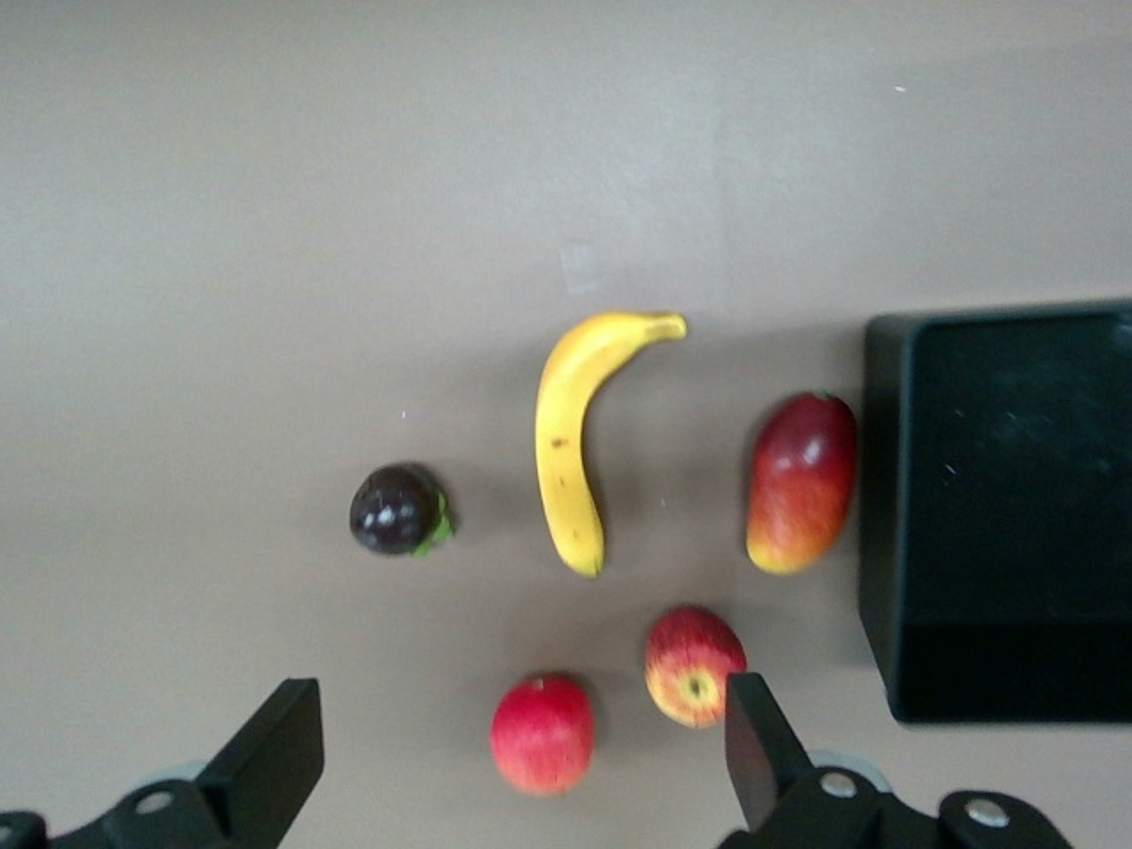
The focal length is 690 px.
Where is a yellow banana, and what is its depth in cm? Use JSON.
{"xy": [561, 425], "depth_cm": 43.8}
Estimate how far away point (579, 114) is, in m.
0.421
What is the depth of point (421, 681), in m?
0.545
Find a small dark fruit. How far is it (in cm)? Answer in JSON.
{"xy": [398, 510], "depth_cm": 45.2}
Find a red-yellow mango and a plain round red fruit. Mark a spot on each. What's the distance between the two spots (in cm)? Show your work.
Red-yellow mango: pixel (803, 483), depth ≈ 40.7 cm
Plain round red fruit: pixel (542, 733), depth ≈ 47.5 cm
Gap across the image ≈ 23.9 cm
Depth gap = 47.5 − 40.7 = 6.8 cm
Total distance = √(gap across the image² + depth gap²) = √(23.9² + 6.8²) = 24.8 cm
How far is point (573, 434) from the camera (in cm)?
44.1
